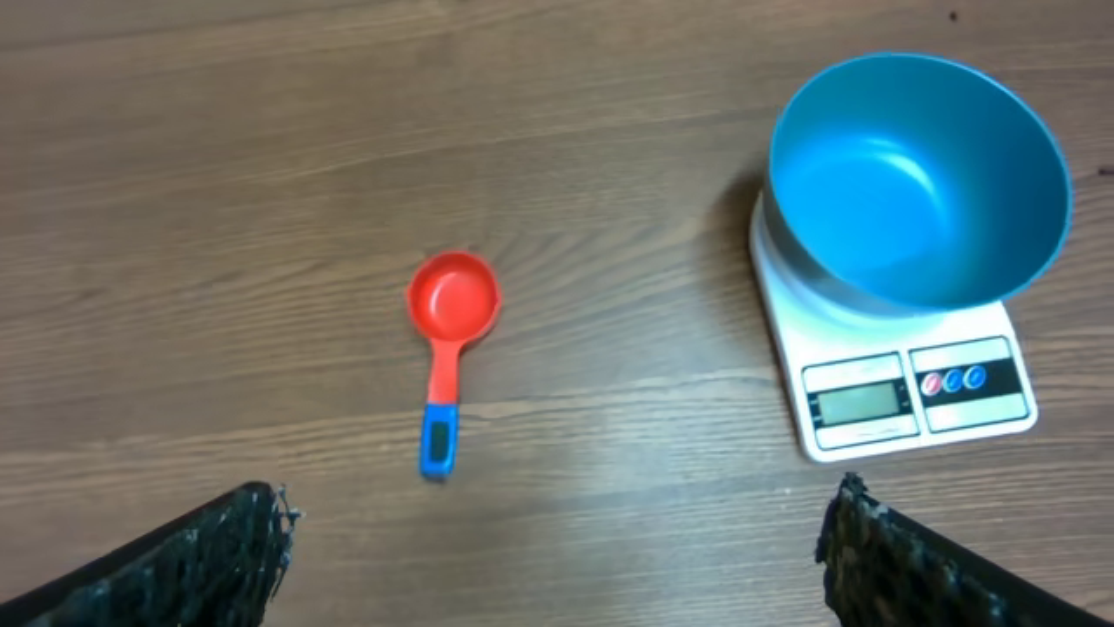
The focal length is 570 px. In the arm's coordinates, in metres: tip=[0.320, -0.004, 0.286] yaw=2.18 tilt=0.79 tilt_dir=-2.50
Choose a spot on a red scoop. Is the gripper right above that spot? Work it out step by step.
Red scoop: pixel (449, 331)
Where the gripper would land: (570, 510)
Offset right in the image ≈ -0.084 m
Offset up in the image ≈ 0.117 m
Image right, in the arm's axes = (cos(yaw), sin(yaw)) = (cos(2.18), sin(2.18)) = (-0.572, 0.820)
Image up, in the arm's axes = (-sin(yaw), cos(yaw)) = (-0.820, -0.572)
Move = offset right · image right + offset up · image up = -0.084 · (-0.572, 0.820) + 0.117 · (-0.820, -0.572) = (-0.048, -0.136) m
Target = tip + move = (0.320, -0.004) + (-0.048, -0.136) = (0.272, -0.140) m
Length of the move = √((-0.048)² + (-0.136)²) = 0.144 m
Lined up (within 0.02 m)? 0.144 ≥ 0.02, so no
